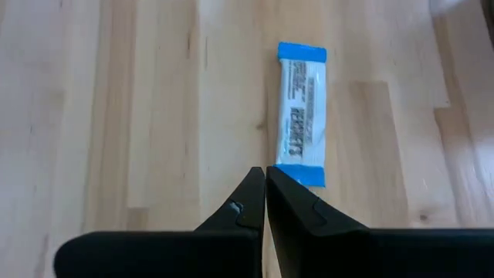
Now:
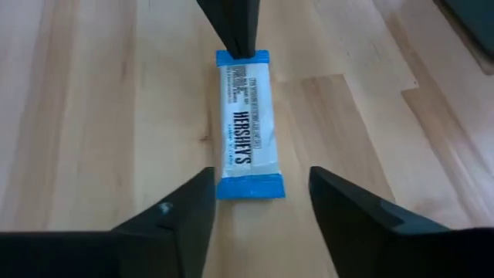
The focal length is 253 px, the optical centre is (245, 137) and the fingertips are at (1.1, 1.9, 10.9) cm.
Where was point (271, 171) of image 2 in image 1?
[316, 164]
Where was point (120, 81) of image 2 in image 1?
[184, 57]
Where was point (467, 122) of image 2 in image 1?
[478, 141]
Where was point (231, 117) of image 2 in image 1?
[288, 112]
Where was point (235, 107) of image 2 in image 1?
[293, 103]
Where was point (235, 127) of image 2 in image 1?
[291, 122]
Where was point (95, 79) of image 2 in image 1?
[160, 51]
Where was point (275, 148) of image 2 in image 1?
[323, 146]
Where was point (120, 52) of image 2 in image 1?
[184, 25]
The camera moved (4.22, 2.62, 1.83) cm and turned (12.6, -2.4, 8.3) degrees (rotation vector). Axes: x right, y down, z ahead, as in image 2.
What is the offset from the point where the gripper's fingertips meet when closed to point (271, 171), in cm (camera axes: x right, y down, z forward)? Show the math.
In image 1: (316, 164)
Lens distortion: small
With the camera's turn undone = (316, 164) rotated by (-12.6, 2.4, -8.3) degrees = (339, 211)
Shift in x = 339 − 271 = 68 px
Pixels from centre = 339 − 245 = 94 px
Depth = (focal length × move right − pixels from centre × move ahead) ÷ shift = (253 × 4.22 − 94 × 1.83) ÷ 68 = (1067.66 − 172.02) ÷ 68 = 895.64 ÷ 68 = 13.2 cm
Right of the camera = (x − centre x) × depth ÷ focal length = (271 − 245) × 13.2 ÷ 253 = 1.4 cm
Down from the camera = (y − centre y) × depth ÷ focal length = (171 − 137) × 13.2 ÷ 253 = 1.8 cm
From the fingertips = (right, down, depth) − fingertips = (1.4, 1.8, 13.2) − (1.1, 1.9, 10.9) = (0.3, -0.1, 2.3) cm
If I closed now, would that point be between the fingertips? no
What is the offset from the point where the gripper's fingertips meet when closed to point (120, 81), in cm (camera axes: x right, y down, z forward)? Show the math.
In image 1: (184, 57)
Lens distortion: small
With the camera's turn undone = (184, 57) rotated by (-12.6, 2.4, -8.3) degrees = (191, 124)
Shift in x = 191 − 120 = 71 px
Pixels from centre = 191 − 245 = -54 px
Depth = (focal length × move right − pixels from centre × move ahead) ÷ shift = (253 × 4.22 − (-54) × 1.83) ÷ 71 = (1067.66 − (-98.82)) ÷ 71 = 1166.48 ÷ 71 = 16.4 cm
Right of the camera ≈ -8.2 cm
Down from the camera ≈ -3.7 cm
From the fingertips = (right, down, depth) − fingertips = (-8.2, -3.7, 16.4) − (1.1, 1.9, 10.9) = (-9.3, -5.6, 5.5) cm
If I closed now, would that point be between the fingertips? no
